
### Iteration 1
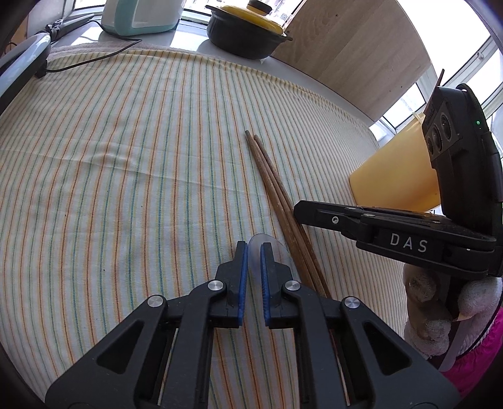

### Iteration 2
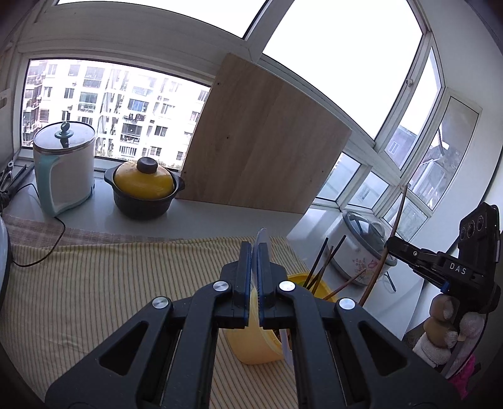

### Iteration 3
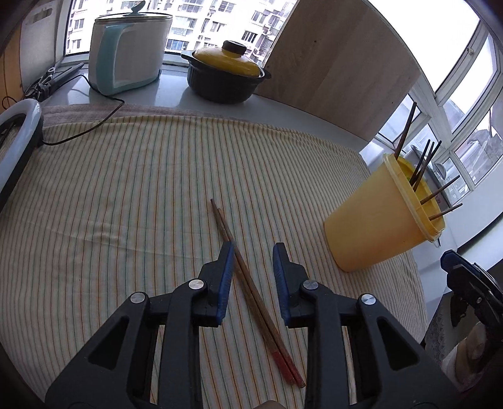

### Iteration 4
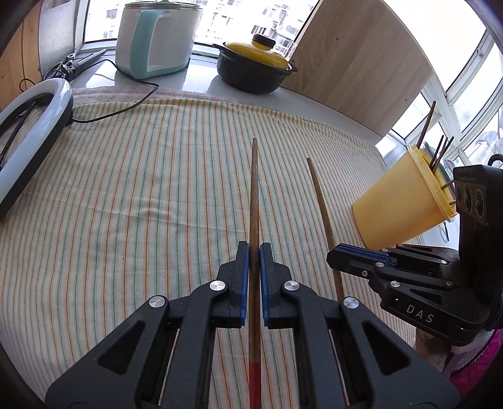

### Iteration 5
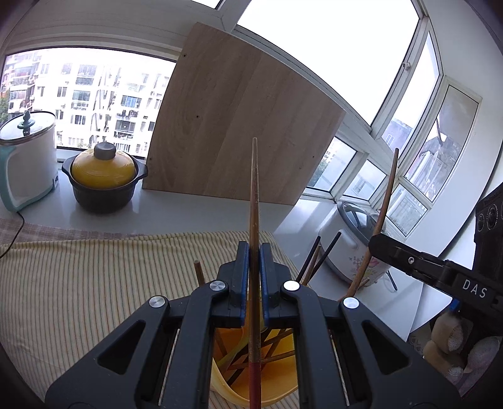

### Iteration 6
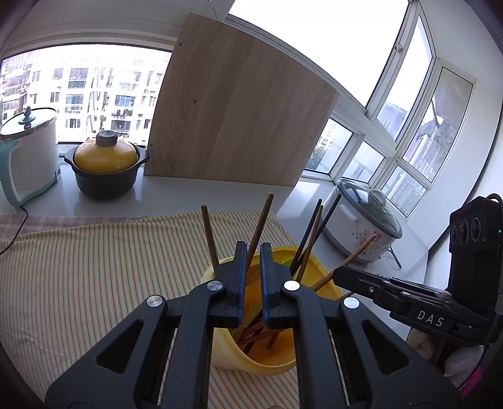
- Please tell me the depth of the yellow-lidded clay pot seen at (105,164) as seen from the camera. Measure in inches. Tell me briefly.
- Depth: 10.9 inches.
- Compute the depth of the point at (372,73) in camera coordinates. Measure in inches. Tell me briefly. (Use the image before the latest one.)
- Maybe 25.3 inches.
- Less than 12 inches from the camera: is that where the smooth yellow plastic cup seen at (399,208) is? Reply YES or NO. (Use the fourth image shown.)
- YES
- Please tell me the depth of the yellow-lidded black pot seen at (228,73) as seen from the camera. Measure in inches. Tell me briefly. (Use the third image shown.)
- 11.3 inches.
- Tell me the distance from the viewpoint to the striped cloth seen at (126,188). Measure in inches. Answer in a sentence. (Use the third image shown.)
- It's 6.9 inches away.
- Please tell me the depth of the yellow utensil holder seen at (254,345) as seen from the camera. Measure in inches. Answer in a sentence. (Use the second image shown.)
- It's about 7.8 inches away.
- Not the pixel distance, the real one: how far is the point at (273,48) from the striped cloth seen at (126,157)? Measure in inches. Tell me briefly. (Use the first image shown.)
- 14.1 inches or so.
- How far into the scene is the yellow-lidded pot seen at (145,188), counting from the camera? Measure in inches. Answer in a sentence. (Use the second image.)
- I'd say 14.1 inches.
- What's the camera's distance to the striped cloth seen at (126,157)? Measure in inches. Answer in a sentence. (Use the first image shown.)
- The camera is 4.4 inches from the striped cloth seen at (126,157).
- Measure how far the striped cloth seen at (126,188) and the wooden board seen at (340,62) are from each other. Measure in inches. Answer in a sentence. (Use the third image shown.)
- My estimate is 22.4 inches.
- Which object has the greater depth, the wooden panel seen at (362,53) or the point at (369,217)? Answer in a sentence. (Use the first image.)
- The wooden panel seen at (362,53) is more distant.
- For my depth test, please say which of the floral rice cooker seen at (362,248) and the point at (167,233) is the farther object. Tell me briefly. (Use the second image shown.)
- the floral rice cooker seen at (362,248)
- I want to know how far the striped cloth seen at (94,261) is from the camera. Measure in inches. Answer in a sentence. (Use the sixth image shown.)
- It's 8.3 inches away.
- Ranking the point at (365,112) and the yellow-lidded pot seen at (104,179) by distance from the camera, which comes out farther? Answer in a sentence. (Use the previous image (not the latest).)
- That would be the point at (365,112).
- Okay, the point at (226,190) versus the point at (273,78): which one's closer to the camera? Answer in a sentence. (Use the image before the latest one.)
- That would be the point at (273,78).
